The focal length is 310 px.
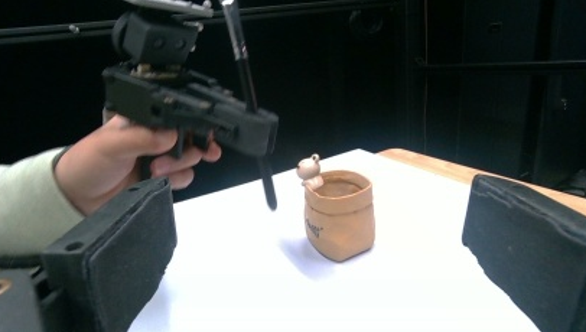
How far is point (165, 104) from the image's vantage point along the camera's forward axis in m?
0.198

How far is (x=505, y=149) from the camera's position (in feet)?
4.479

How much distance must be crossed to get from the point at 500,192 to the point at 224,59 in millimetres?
1073

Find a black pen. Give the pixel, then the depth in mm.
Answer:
(246, 74), 198 mm

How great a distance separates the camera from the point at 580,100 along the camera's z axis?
4.310 feet

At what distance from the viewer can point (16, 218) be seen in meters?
0.268

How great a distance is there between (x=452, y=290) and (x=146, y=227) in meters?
0.284

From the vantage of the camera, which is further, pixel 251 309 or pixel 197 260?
pixel 197 260

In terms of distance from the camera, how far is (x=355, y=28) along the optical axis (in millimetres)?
1299

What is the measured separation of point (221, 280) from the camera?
1.069 feet

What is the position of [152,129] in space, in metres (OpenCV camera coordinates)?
(-0.100, -0.026, 0.222)

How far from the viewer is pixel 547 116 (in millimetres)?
1243

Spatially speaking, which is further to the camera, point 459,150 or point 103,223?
point 459,150

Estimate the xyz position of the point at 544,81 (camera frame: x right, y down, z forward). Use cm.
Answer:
(96.5, -32.4, 120.7)

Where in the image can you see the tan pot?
(338, 214)

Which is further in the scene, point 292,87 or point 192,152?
point 292,87

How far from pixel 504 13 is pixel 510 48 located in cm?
12.9

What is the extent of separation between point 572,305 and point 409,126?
4.960 feet

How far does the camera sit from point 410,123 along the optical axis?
4.836ft
